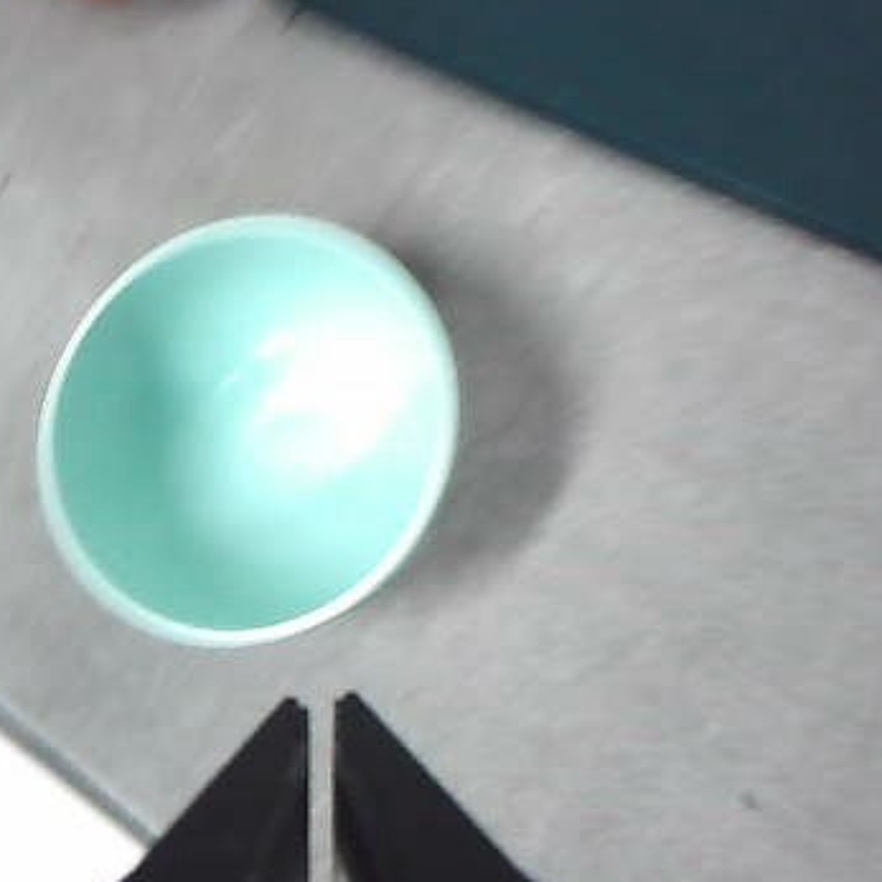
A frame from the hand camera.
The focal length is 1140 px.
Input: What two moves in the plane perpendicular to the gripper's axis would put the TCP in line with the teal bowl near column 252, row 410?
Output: left 2.1 cm and down 4.8 cm
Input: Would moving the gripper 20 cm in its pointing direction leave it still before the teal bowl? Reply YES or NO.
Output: YES
